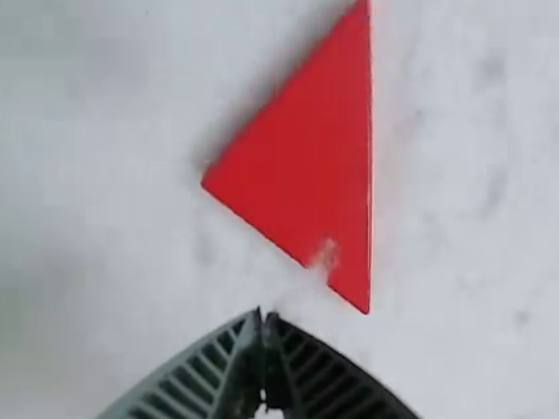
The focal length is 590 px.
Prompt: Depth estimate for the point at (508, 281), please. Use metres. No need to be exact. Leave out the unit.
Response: 0.19

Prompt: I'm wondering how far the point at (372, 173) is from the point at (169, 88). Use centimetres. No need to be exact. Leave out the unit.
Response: 6

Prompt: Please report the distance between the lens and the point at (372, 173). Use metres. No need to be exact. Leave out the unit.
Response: 0.17

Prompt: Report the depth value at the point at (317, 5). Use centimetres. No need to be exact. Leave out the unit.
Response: 15

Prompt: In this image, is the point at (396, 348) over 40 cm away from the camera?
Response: No.

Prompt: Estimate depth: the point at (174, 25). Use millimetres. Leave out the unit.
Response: 156

